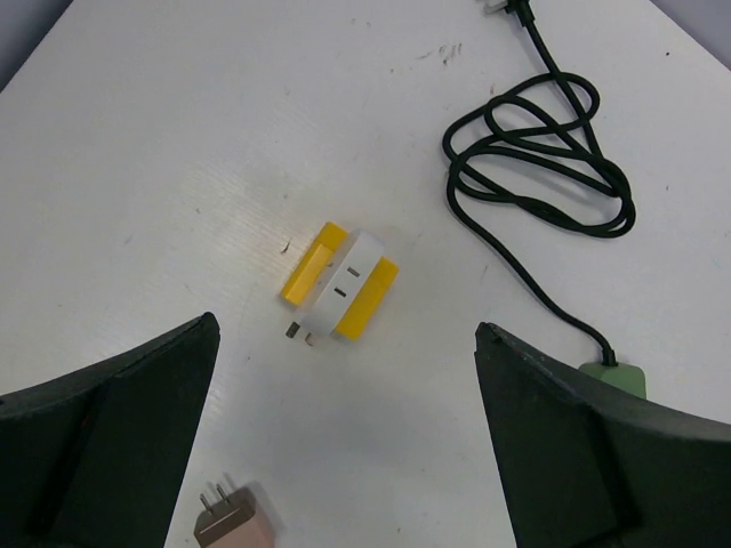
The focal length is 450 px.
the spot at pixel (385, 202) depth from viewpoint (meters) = 0.36
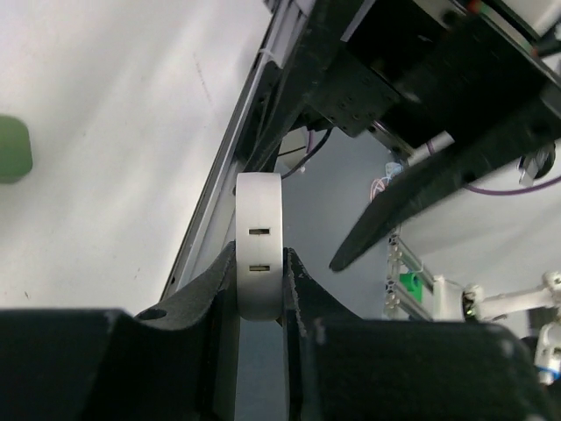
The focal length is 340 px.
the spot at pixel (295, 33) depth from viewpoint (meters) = 0.64
